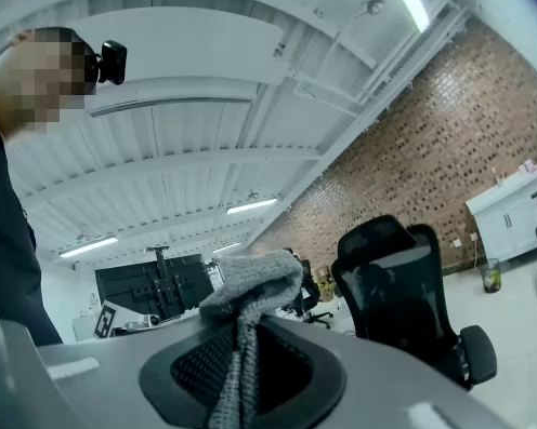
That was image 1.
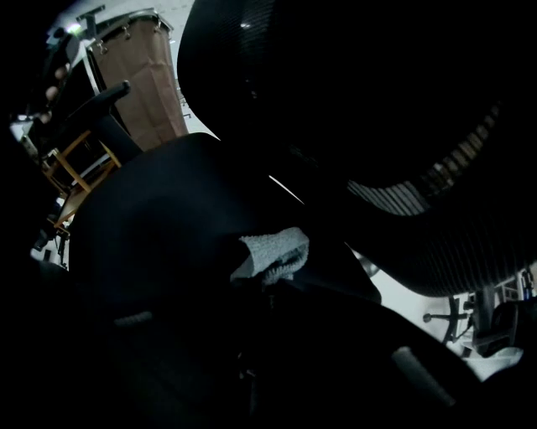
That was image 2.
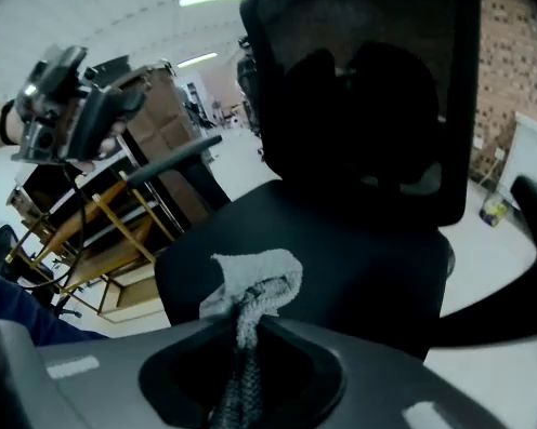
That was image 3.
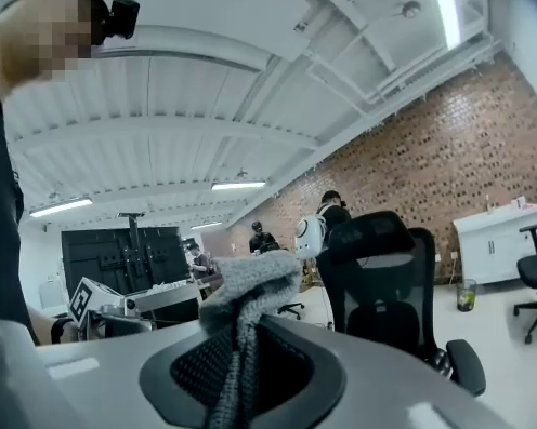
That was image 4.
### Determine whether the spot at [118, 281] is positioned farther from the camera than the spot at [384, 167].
no

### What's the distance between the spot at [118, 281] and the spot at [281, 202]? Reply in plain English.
roughly 3.69 meters

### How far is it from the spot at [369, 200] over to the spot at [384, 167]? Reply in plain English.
They're about 0.57 meters apart.

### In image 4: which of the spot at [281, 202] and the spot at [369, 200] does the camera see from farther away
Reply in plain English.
Looks like the spot at [281, 202].

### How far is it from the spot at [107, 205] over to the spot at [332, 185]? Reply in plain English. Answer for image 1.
Roughly 4.03 meters in a straight line.

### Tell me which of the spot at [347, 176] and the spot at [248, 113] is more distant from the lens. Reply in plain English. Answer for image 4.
The spot at [347, 176].

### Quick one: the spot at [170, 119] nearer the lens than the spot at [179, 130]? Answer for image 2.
yes

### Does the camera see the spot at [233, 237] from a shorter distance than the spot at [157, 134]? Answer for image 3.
yes

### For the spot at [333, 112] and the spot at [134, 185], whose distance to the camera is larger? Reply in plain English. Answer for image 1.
Farther: the spot at [333, 112]

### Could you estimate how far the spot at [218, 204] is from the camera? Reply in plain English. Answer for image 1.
About 3.59 meters.

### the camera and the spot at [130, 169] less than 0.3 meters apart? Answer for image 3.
no

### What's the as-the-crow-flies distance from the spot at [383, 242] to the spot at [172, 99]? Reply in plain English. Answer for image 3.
Roughly 0.90 meters.

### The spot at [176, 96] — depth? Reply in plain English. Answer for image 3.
That's 0.60 meters.

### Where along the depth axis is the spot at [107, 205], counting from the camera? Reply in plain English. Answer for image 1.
Approximately 1.91 meters.

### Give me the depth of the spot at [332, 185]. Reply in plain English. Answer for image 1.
It's about 3.20 meters away.

